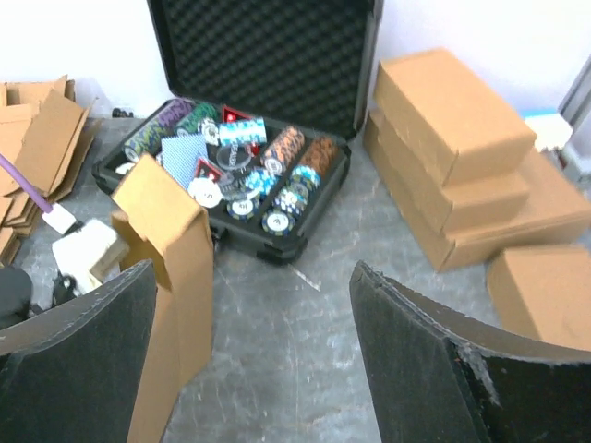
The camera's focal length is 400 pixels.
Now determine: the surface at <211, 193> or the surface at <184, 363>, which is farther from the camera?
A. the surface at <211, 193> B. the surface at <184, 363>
A
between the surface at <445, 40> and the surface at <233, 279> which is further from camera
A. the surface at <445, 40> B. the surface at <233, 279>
A
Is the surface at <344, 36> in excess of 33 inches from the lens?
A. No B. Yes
A
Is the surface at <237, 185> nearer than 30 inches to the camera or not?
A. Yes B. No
A
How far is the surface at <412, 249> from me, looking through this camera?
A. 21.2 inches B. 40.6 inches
A
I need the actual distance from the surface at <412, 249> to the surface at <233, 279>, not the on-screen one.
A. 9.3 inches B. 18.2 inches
A
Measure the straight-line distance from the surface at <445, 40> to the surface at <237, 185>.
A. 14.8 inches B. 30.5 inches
A
